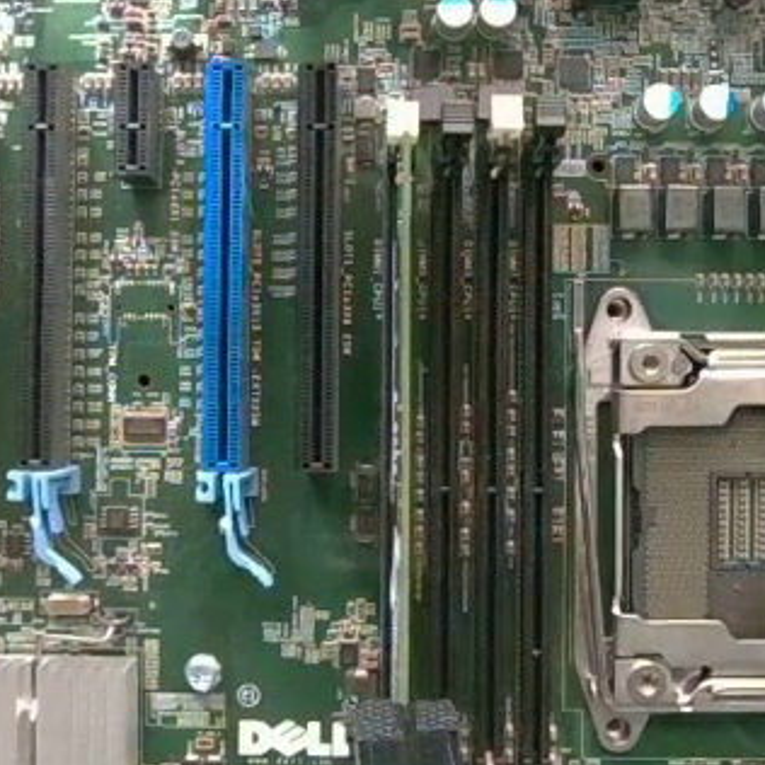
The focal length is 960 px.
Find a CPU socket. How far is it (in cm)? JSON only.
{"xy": [744, 507], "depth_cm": 21.4}
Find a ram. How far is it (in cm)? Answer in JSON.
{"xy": [398, 439], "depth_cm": 19.8}
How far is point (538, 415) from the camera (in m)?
0.215
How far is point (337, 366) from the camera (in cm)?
21.6
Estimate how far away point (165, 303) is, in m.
0.219
